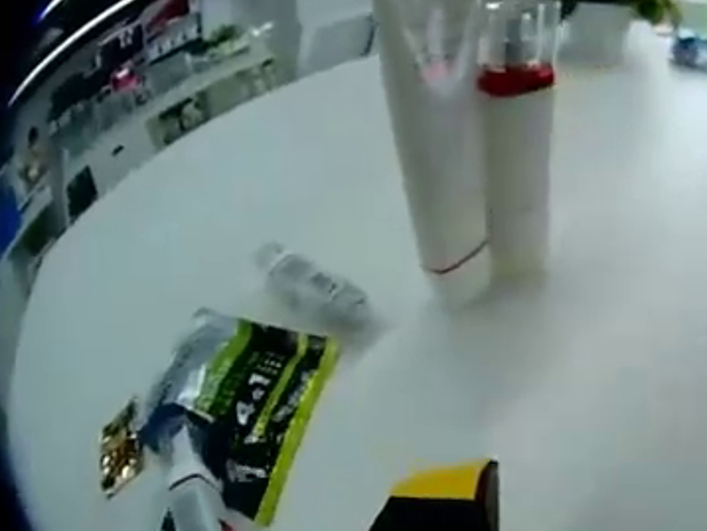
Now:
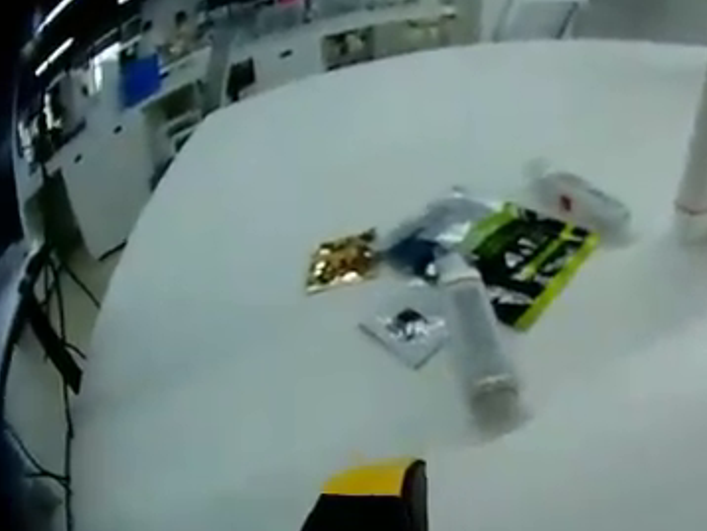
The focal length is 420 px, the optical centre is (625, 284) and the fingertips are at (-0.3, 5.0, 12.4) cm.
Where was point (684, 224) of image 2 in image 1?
[442, 285]
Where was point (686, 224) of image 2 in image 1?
[444, 284]
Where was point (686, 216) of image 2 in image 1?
[436, 276]
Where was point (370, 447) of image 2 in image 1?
out of view
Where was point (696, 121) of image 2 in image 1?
[396, 137]
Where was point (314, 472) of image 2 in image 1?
out of view
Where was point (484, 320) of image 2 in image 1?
out of view
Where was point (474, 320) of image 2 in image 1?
out of view
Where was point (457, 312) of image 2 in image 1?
out of view
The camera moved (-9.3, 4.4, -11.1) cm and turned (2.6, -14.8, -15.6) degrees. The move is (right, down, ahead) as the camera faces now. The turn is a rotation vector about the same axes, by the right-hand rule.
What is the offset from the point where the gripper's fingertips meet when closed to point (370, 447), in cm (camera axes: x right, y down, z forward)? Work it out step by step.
Match in image 1: out of view, so can't triangulate
Depth by eye ~ 18.4 cm
Right of the camera ~ -13.8 cm
Down from the camera ~ 8.8 cm
From the fingertips = (right, down, depth) - fingertips = (-13.8, 8.8, 18.4) - (-0.3, 5.0, 12.4) = (-13.5, 3.8, 6.0) cm
If I closed now, would that point be between the fingertips? no
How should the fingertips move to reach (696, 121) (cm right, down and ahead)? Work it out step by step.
Match in image 1: (396, 137)
Lens distortion: too large to triangulate
Depth by eye ~ 29.6 cm
Right of the camera ~ 5.3 cm
Down from the camera ~ -12.3 cm
From the fingertips = (right, down, depth) - fingertips = (5.3, -12.3, 29.6) - (-0.3, 5.0, 12.4) = (5.6, -17.3, 17.2) cm
If I closed now, would that point be between the fingertips? no
